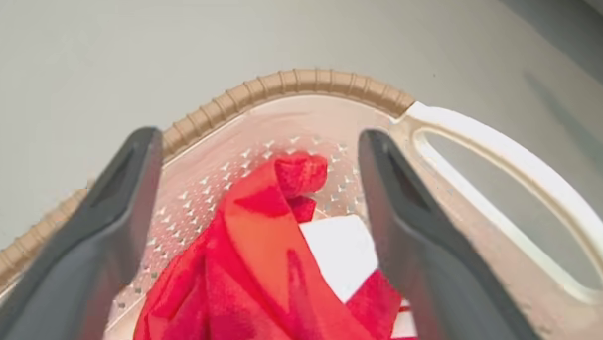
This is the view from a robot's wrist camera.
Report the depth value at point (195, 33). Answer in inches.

14.2 in

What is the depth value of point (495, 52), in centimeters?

40.4 cm

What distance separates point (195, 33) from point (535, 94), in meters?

0.268 m

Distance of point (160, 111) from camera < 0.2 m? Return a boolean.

false

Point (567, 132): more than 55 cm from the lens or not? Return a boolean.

false

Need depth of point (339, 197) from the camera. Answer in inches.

10.1 in

